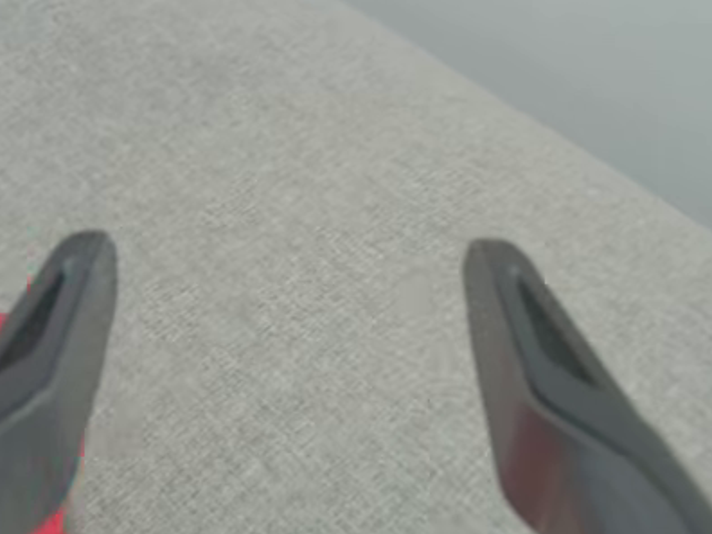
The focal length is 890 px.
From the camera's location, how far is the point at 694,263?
0.365m

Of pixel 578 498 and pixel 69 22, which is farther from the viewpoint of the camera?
pixel 69 22

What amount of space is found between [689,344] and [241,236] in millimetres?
162

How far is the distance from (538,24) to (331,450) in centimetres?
43.4

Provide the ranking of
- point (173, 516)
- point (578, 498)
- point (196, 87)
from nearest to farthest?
1. point (578, 498)
2. point (173, 516)
3. point (196, 87)

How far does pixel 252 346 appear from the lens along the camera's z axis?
28.7 centimetres

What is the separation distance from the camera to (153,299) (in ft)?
0.953

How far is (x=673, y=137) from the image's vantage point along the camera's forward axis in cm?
58.8

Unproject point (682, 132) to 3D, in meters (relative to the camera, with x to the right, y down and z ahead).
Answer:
(0.206, -0.087, 0.583)

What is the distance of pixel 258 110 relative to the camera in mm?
362

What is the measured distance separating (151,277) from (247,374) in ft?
0.159

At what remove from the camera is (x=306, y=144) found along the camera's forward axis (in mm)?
354

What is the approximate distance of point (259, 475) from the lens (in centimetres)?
26.1

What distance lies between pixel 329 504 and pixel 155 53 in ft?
0.699

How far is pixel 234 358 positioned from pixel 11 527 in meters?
0.209

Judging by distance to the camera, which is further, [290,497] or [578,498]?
[290,497]

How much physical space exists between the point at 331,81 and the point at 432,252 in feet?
0.340

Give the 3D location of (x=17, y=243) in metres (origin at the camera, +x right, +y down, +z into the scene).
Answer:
(-0.118, -0.007, 0.295)

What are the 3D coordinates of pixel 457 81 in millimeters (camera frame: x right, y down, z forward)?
(48, -89, 427)

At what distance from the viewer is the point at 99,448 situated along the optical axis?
256 mm

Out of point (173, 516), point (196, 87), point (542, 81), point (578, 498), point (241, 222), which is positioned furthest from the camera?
point (542, 81)

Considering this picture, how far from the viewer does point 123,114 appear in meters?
0.345
